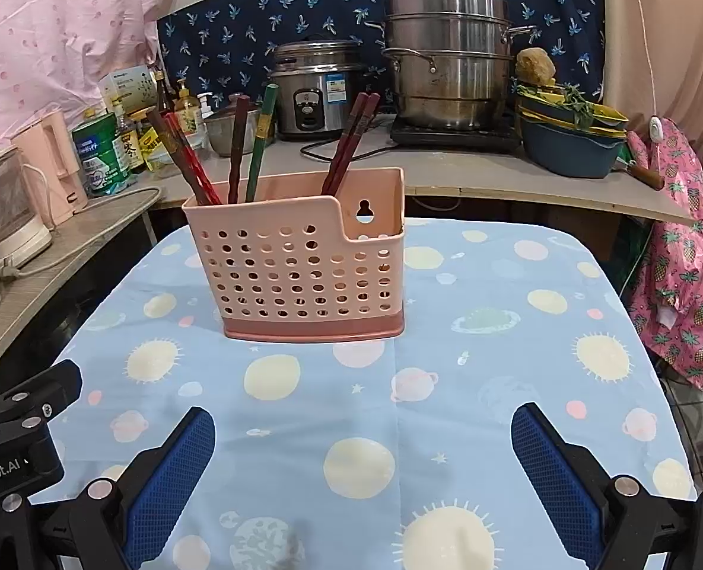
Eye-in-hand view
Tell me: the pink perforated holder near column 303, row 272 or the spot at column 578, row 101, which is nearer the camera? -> The pink perforated holder near column 303, row 272
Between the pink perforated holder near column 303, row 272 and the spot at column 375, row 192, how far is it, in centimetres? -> About 9.7 cm
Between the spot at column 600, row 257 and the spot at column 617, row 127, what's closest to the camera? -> The spot at column 617, row 127
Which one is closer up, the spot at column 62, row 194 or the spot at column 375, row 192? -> The spot at column 375, row 192
